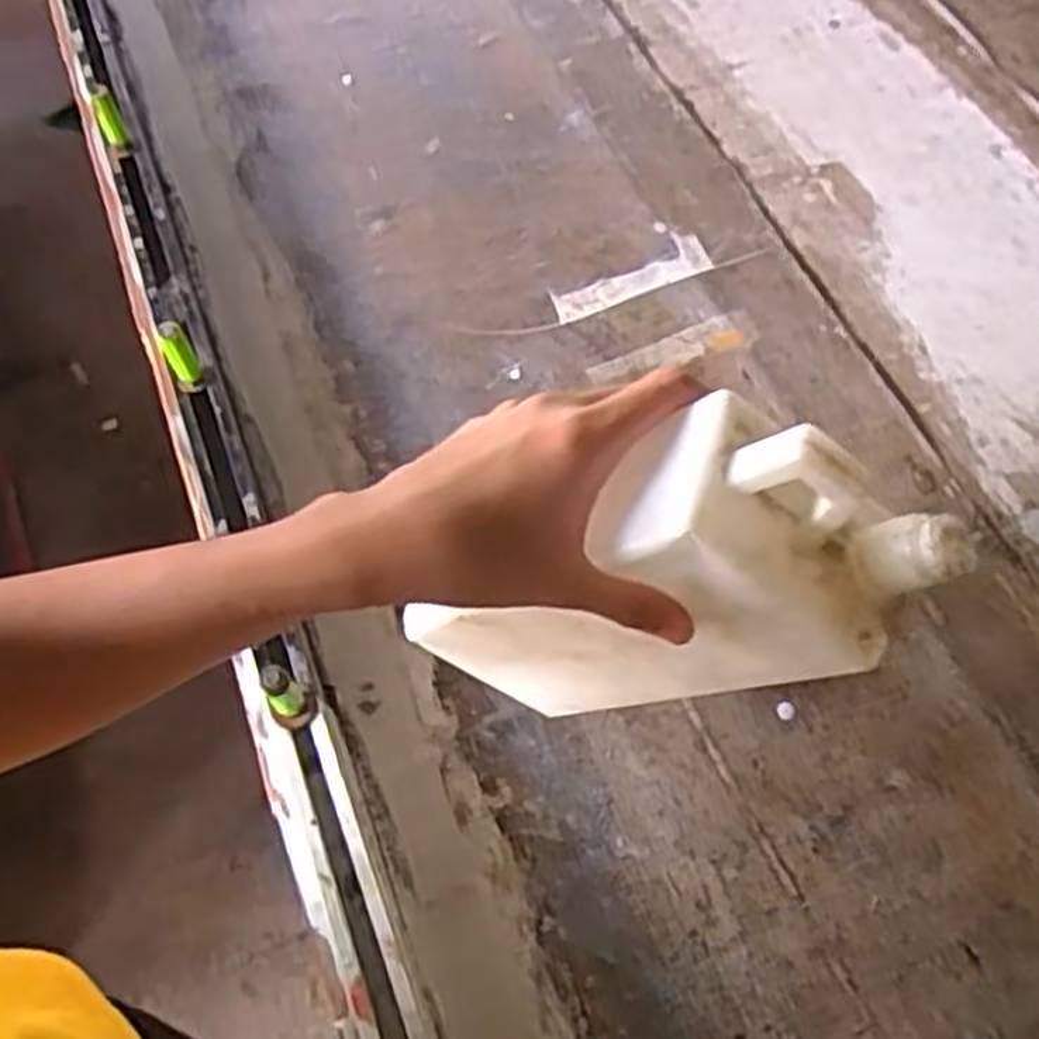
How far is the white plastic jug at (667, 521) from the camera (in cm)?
38.5
